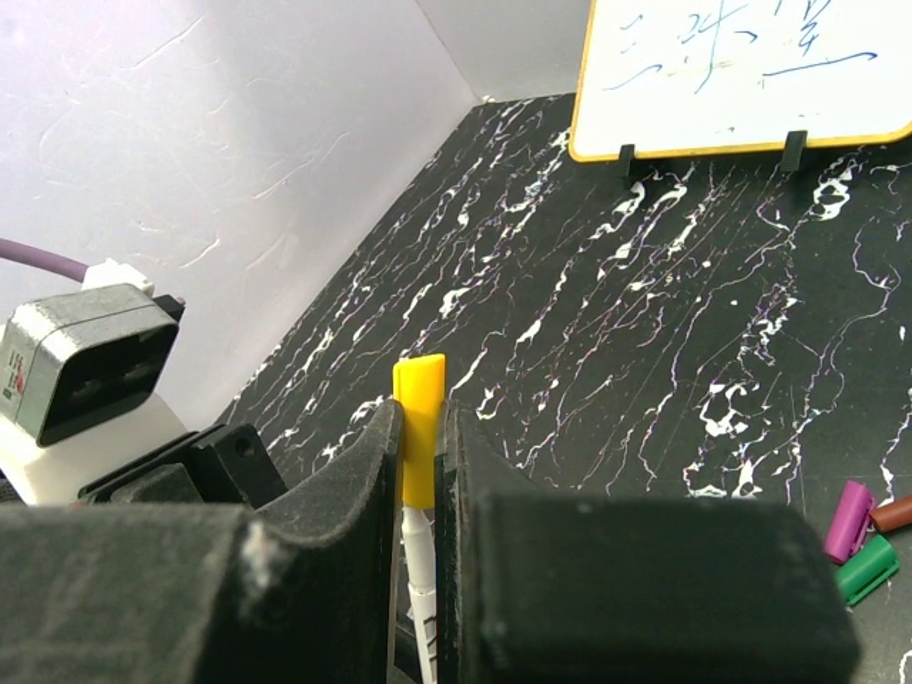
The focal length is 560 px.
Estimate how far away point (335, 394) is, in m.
0.616
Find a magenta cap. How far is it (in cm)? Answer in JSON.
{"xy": [859, 499], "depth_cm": 28.4}
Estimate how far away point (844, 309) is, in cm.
35.8
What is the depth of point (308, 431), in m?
0.604
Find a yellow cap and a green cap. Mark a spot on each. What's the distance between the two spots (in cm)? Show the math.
Yellow cap: at (419, 378), depth ~ 14.1 cm
Green cap: at (869, 569), depth ~ 26.5 cm
Difference across the image ~ 22.9 cm
Depth difference = 26.5 - 14.1 = 12.4 cm
Distance = sqrt(difference across the image**2 + depth difference**2) = sqrt(22.9**2 + 12.4**2) = 26.0 cm
